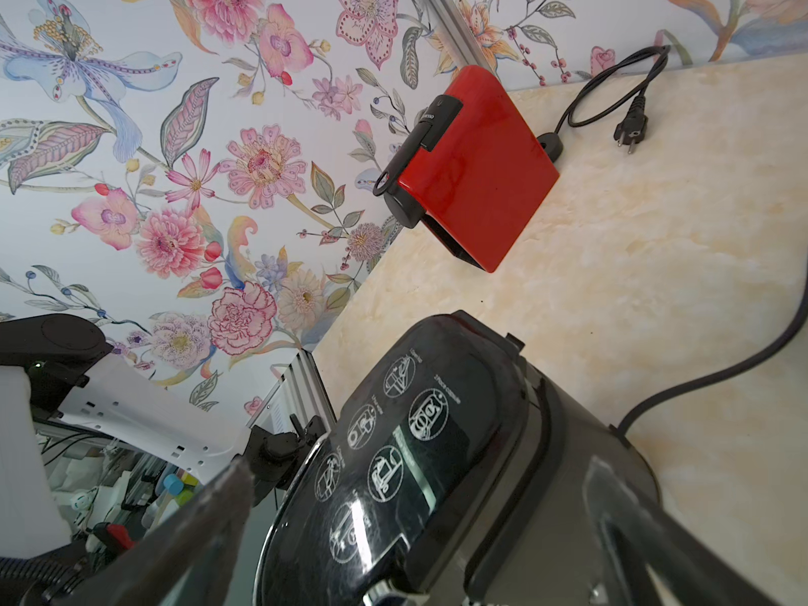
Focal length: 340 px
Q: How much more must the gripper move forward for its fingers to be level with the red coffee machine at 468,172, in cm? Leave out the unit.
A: 41.0
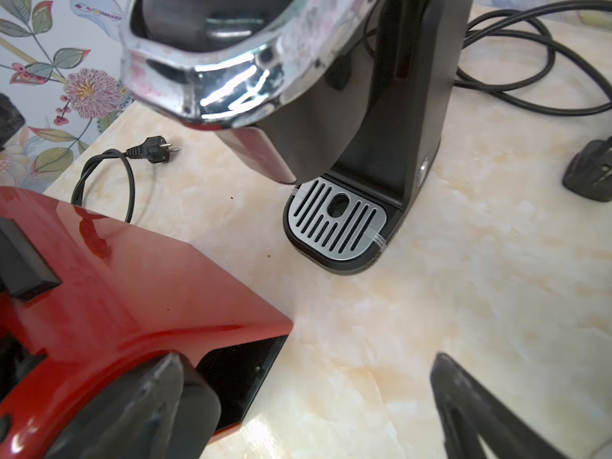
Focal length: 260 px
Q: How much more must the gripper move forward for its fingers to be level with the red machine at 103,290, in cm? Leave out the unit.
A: 4.0
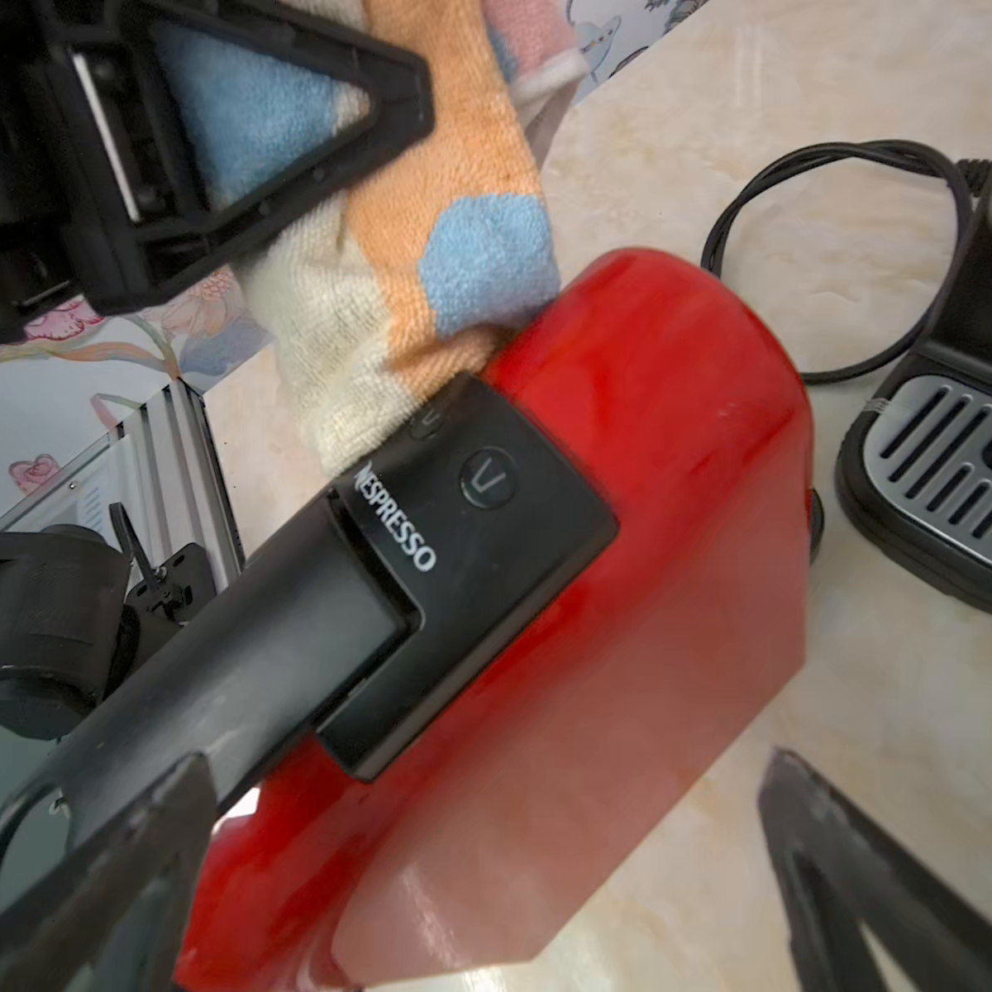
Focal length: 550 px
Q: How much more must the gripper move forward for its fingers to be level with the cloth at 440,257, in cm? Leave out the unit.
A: 7.3
